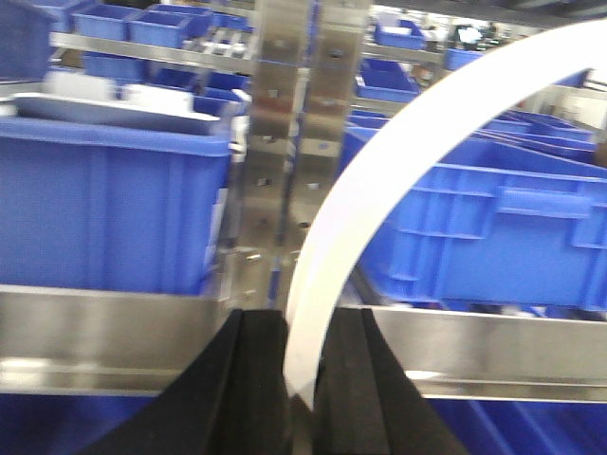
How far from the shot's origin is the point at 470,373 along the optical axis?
511mm

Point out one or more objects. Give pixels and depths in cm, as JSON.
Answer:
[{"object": "PVC pipe", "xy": [370, 171], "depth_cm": 8.8}, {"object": "shelf rail", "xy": [115, 327], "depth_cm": 42.8}]

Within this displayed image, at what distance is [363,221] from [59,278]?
0.410 metres

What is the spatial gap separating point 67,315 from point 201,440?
40.5cm

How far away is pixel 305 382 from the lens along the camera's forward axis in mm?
92

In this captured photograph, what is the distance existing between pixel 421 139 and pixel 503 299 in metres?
0.526

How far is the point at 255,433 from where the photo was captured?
0.076 meters

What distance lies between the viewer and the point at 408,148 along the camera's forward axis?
0.086 metres

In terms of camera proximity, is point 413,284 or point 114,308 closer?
point 114,308

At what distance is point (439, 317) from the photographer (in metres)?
0.486

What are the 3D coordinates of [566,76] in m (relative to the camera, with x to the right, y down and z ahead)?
(0.051, -0.024, 0.087)

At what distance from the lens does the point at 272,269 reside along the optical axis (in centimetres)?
54.6

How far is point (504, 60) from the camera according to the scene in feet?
0.281

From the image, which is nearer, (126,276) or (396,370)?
(396,370)

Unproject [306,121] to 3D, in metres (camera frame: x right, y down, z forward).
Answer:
(0.017, -0.091, 0.504)

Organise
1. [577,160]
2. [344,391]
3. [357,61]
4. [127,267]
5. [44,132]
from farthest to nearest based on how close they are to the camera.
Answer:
1. [577,160]
2. [357,61]
3. [127,267]
4. [44,132]
5. [344,391]

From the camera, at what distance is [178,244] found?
1.408ft

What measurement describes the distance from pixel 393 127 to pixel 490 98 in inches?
0.70
